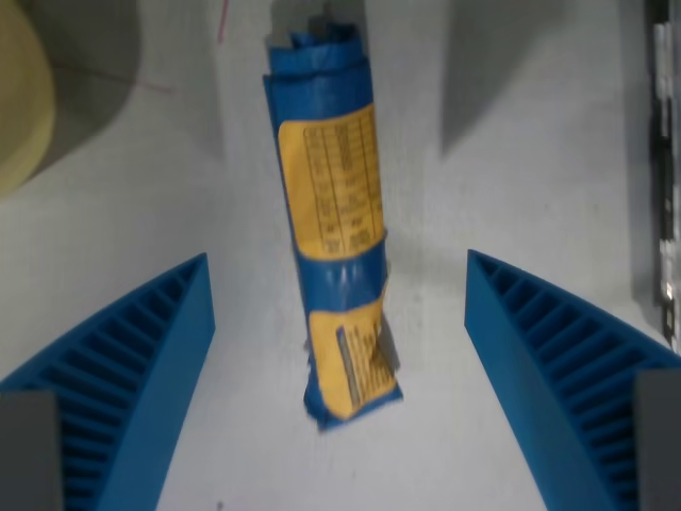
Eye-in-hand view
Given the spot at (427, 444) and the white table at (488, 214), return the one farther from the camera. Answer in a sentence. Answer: Between the spot at (427, 444) and the white table at (488, 214), the more distant from the lens is the spot at (427, 444).
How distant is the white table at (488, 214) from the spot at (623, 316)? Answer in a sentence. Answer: The white table at (488, 214) lies at a distance from the spot at (623, 316) of about 3.0 inches.
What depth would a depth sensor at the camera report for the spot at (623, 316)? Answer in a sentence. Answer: The distance from the camera to the spot at (623, 316) comes out to 10.8 inches.
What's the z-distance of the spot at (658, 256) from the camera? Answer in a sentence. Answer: The range from the camera to the spot at (658, 256) is 10.1 inches.
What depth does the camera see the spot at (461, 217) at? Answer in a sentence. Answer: The spot at (461, 217) lies at roughly 10.0 inches from the camera.
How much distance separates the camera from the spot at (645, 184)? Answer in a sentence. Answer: From the viewpoint of this photo, the spot at (645, 184) is 9.8 inches away.
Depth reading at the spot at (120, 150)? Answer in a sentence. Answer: The scene depth at the spot at (120, 150) is 9.5 inches.
